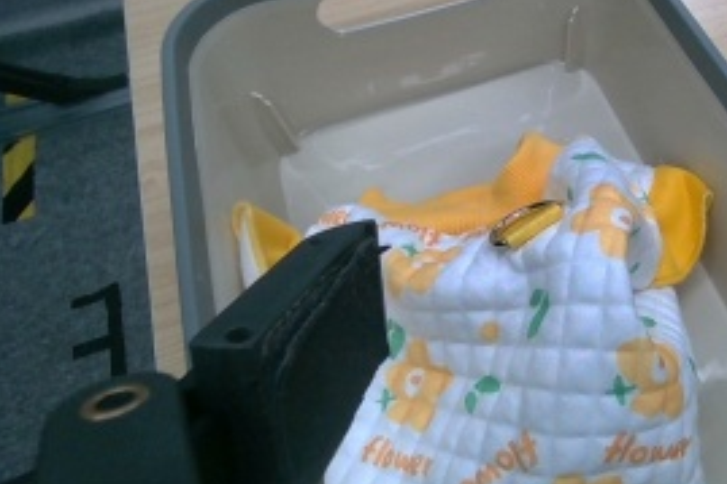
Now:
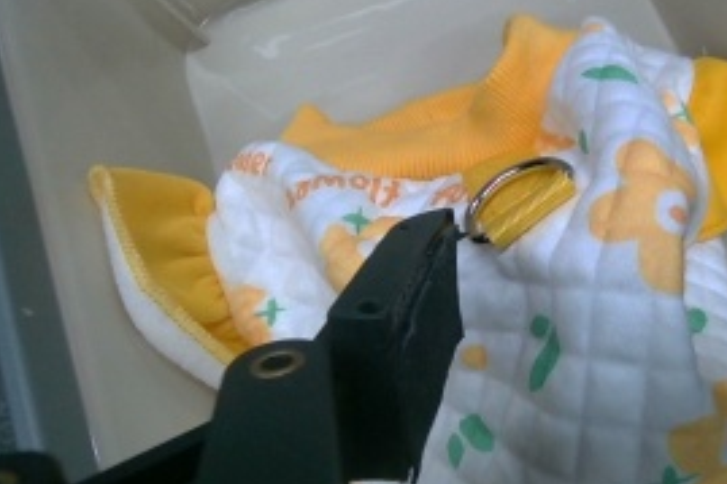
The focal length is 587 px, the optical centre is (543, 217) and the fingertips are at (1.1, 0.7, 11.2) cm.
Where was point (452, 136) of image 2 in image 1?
[478, 208]
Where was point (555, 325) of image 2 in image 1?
[547, 292]
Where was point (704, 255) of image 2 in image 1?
[659, 296]
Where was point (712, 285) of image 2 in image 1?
[662, 310]
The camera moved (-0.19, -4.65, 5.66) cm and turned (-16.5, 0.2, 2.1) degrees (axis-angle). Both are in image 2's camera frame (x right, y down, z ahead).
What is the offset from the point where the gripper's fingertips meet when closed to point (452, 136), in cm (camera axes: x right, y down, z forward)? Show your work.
In image 1: (478, 208)
Lens distortion: small
With the camera's turn undone = (478, 208) rotated by (16.5, -0.2, -2.1) degrees = (469, 36)
Disparity in y = 36 − 136 = -100 px
Pixels from centre = 36 − 217 = -181 px
Depth = (focal length × move down − pixels from centre × move ahead) / disparity = (587 × (-4.65) − (-181) × 5.66) / (-100) = (-2729.55 − (-1024.46)) / (-100) = -1705.09 / (-100) = 17.1 cm
Right of the camera = (x − centre x) × depth / focal length = (452 − 543) × 17.1 / 587 = -2.7 cm
Down from the camera = (y − centre y) × depth / focal length = (136 − 217) × 17.1 / 587 = -2.4 cm
Offset = (right, down, depth) − fingertips = (-2.7, -2.4, 17.1) − (1.1, 0.7, 11.2) = (-3.8, -3.1, 5.9) cm
Between the fingers? no
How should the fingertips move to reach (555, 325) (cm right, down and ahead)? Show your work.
In image 1: (547, 292)
Lens distortion: small
With the camera's turn undone = (547, 292) rotated by (16.5, -0.2, -2.1) degrees = (545, 122)
Disparity in y = 122 − 325 = -203 px
Pixels from centre = 122 − 217 = -95 px
Depth = (focal length × move down − pixels from centre × move ahead) / disparity = (587 × (-4.65) − (-95) × 5.66) / (-203) = (-2729.55 − (-537.7)) / (-203) = -2191.85 / (-203) = 10.8 cm
Right of the camera = (x − centre x) × depth / focal length = (555 − 543) × 10.8 / 587 = 0.2 cm
Down from the camera = (y − centre y) × depth / focal length = (325 − 217) × 10.8 / 587 = 2.0 cm
Offset = (right, down, depth) − fingertips = (0.2, 2.0, 10.8) − (1.1, 0.7, 11.2) = (-0.9, 1.3, -0.4) cm
Between the fingers? maybe
